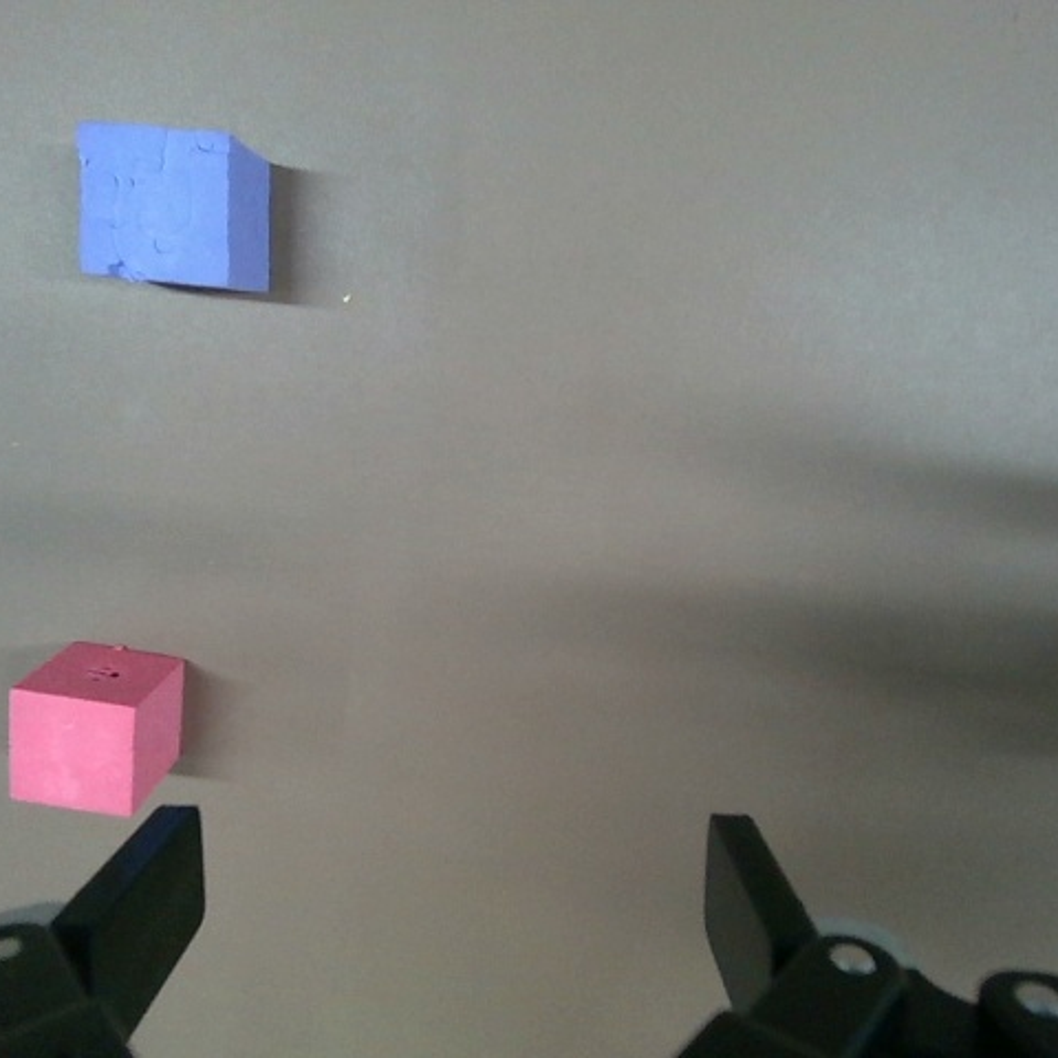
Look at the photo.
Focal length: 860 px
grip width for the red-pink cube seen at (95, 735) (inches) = 3.4
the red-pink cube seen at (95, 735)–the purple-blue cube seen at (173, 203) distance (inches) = 9.6
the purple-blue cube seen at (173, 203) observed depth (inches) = 13.4
